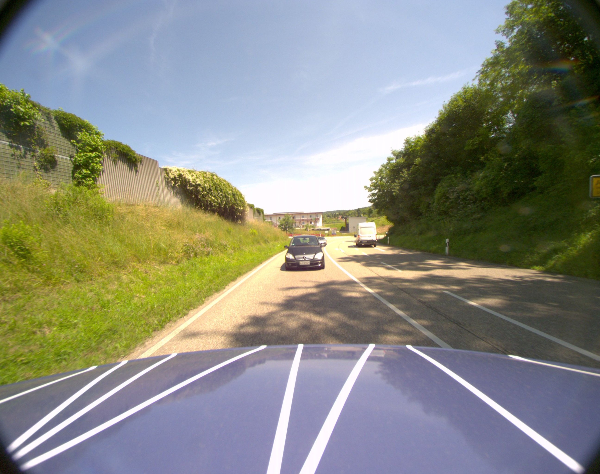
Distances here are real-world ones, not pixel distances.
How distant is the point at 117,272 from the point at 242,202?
55.7 ft

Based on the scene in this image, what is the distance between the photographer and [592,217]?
768 centimetres

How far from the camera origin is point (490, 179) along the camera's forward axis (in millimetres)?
14368

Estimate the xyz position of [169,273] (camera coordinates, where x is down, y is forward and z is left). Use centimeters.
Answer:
(122, 762, 478)

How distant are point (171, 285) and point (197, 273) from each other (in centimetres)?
173

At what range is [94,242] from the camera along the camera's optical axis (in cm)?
627

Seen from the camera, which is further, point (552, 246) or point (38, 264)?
point (552, 246)

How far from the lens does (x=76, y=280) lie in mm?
4917

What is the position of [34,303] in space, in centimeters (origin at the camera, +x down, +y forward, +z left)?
(120, 394, 498)

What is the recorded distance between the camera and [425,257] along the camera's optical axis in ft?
41.5

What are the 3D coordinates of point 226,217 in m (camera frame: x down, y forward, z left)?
(-2.23, 21.40, 7.55)

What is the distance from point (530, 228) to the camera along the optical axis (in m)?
9.83

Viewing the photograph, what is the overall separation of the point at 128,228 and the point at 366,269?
1040cm

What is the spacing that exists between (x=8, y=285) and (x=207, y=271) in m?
5.62

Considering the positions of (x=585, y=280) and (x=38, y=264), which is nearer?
(x=38, y=264)

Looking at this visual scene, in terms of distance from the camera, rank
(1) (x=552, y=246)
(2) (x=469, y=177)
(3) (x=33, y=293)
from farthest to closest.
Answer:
(2) (x=469, y=177), (1) (x=552, y=246), (3) (x=33, y=293)

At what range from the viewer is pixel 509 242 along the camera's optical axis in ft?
33.5

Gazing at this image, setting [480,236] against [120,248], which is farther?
[480,236]

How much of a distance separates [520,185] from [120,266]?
67.8 ft

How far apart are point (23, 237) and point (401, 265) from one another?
12.2 metres

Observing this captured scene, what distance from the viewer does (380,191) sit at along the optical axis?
128 ft

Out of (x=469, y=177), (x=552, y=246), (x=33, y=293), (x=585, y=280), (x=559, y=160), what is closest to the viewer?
(x=33, y=293)

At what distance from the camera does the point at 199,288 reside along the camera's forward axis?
253 inches
